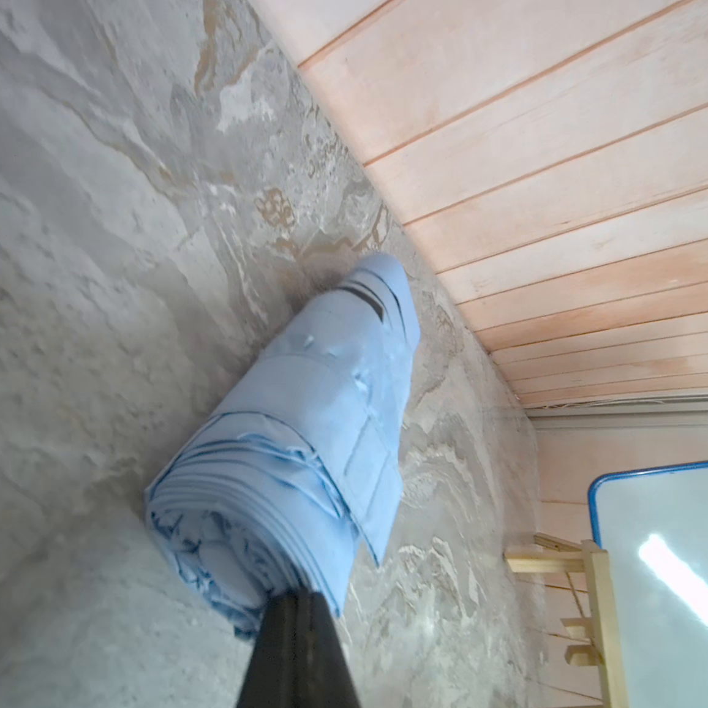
Which gripper-frame move puts the fingers right at the blue umbrella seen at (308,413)? Reply in plain English. -> 0.3 cm to the right, 3.1 cm up and 3.1 cm forward to reach the blue umbrella.
